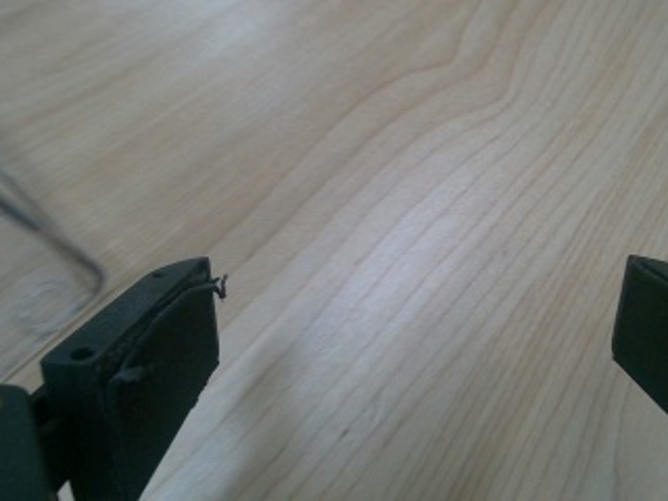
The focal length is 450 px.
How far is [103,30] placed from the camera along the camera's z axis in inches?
7.35

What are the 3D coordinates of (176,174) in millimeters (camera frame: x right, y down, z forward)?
(-52, -25, 155)

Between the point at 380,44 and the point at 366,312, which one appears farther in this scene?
the point at 380,44

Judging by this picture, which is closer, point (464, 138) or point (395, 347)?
point (395, 347)

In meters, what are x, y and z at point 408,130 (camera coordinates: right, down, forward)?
(0.026, -0.042, 0.157)

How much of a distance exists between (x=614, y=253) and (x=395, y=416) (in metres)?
0.084

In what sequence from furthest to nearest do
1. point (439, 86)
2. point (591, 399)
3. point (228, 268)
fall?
point (439, 86), point (228, 268), point (591, 399)

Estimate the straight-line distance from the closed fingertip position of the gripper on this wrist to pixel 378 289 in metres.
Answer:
0.022

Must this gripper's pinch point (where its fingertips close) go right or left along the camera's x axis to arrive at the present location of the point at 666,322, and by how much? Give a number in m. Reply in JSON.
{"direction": "right", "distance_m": 0.041}

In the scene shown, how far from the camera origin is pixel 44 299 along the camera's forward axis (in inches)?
5.42

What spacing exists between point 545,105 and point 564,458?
4.63 inches

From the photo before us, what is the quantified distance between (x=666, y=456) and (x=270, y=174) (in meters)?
0.139

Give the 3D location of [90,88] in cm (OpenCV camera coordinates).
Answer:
(-8.9, -6.0, 17.3)

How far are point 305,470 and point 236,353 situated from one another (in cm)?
3.6

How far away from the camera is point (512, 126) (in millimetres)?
155

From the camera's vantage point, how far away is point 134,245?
0.144m

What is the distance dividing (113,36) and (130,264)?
0.102 metres

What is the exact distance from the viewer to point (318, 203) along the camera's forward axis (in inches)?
5.79

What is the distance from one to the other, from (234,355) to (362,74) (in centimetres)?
11.1

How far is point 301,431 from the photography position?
4.69 inches

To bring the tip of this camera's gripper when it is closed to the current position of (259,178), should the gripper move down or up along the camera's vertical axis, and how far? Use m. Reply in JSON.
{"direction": "up", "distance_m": 0.031}

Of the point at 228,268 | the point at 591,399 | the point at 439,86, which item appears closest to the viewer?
the point at 591,399

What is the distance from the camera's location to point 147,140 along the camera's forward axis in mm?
161

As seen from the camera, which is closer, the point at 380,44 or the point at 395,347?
the point at 395,347

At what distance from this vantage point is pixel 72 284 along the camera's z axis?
0.139 m

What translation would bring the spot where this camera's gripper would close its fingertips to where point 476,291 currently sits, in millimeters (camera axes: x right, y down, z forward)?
(25, 5, 19)

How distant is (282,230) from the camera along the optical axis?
0.471ft
